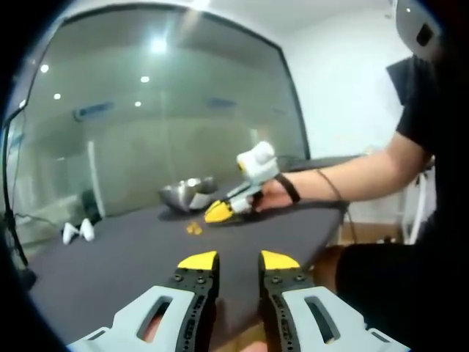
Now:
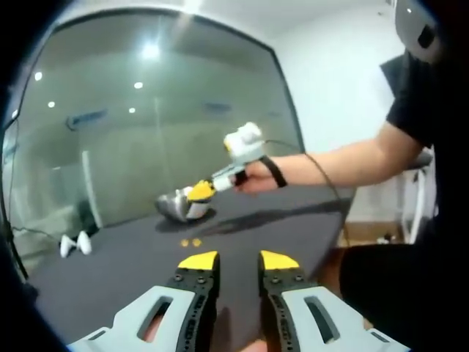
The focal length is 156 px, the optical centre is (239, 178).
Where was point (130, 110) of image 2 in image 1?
[136, 103]
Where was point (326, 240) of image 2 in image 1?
[323, 233]
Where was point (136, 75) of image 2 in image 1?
[143, 70]
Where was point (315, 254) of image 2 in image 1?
[311, 245]
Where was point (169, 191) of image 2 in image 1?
[173, 181]
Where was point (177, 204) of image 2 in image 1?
[181, 195]
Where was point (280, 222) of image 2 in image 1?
[279, 215]
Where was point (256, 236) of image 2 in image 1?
[256, 227]
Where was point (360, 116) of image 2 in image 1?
[365, 117]
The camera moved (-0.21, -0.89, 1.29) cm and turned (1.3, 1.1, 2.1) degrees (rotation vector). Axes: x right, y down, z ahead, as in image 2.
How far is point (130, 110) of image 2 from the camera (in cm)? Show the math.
Match in image 1: (136, 103)
Lens distortion: too large to triangulate
Depth by eye ≈ 58.6 cm
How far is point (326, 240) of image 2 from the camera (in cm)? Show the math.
Match in image 1: (323, 233)
Lens distortion: too large to triangulate
Depth by eye ≈ 20.9 cm
